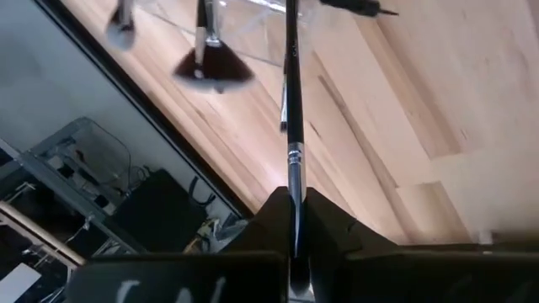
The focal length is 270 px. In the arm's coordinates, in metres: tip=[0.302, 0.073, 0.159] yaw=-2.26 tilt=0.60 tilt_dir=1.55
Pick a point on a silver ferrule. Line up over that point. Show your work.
Silver ferrule: at (293, 181)
Going straight down, the gripper lands at: (381, 58)
Error right in the picture ≈ 0.000 m
Error up in the picture ≈ 0.017 m, ignoring height (the point only appears below the landing spot because of the viewpoint)
Picture right, in the arm's axes = (cos(yaw), sin(yaw)) = (cos(-2.26), sin(-2.26)) = (-0.636, -0.772)
Picture up, in the arm's axes = (-sin(yaw), cos(yaw)) = (0.772, -0.636)
Move = error right × picture right + error up × picture up = 0.000 × (-0.636, -0.772) + 0.017 × (0.772, -0.636) = (0.013, -0.011) m
Goal = tip + move = (0.302, 0.073) + (0.013, -0.011) = (0.315, 0.062) m
Length of the move = √(0.013² + (-0.011)²) = 0.017 m
Lined up before moving (within 0.02 m)? 0.017 < 0.02, so yes
